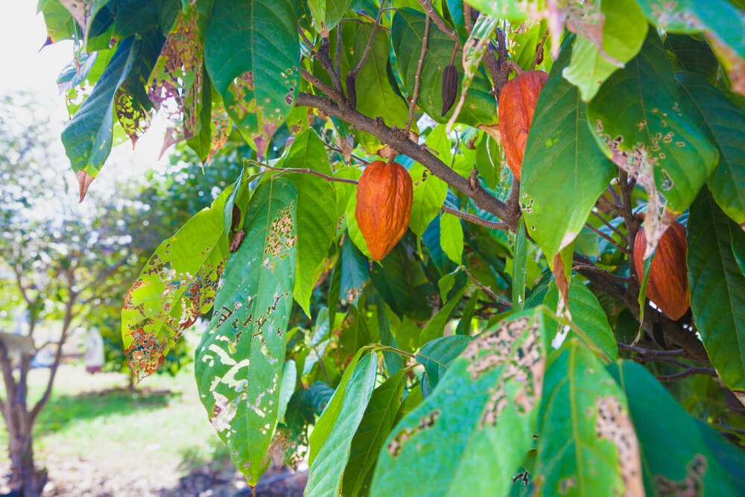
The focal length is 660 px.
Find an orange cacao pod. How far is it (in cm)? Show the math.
Position in the image: (518, 114)
Opposite edges: (512, 173), (527, 71)
Apparent size = sqrt((527 - 512)^2 + (173 - 71)^2) = 103 px
Physical size: about 12.4 cm
Depth = focal length * physical size / apparent size = 660 * 12.4 / 103 = 79.5 cm
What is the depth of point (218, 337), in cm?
81.3
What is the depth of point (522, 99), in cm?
78.6
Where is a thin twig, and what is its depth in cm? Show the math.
Position in the image: (418, 74)
Opposite edges: (407, 133), (428, 18)
Apparent size = sqrt((428 - 407)^2 + (133 - 18)^2) = 117 px
Physical size: about 16.2 cm
Depth = focal length * physical size / apparent size = 660 * 16.2 / 117 = 91.4 cm
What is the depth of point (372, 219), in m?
1.026
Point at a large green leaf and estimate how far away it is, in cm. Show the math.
Position in the image: (250, 330)
Opposite edges: (237, 466), (275, 178)
Apparent size = sqrt((275 - 237)^2 + (466 - 178)^2) = 290 px
Physical size: about 35.3 cm
Depth = focal length * physical size / apparent size = 660 * 35.3 / 290 = 80.3 cm
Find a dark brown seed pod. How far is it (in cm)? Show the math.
Position in the image: (449, 88)
Opposite edges: (444, 116), (451, 64)
Apparent size = sqrt((451 - 444)^2 + (116 - 64)^2) = 52 px
Physical size: about 7.2 cm
Depth = focal length * physical size / apparent size = 660 * 7.2 / 52 = 91.4 cm
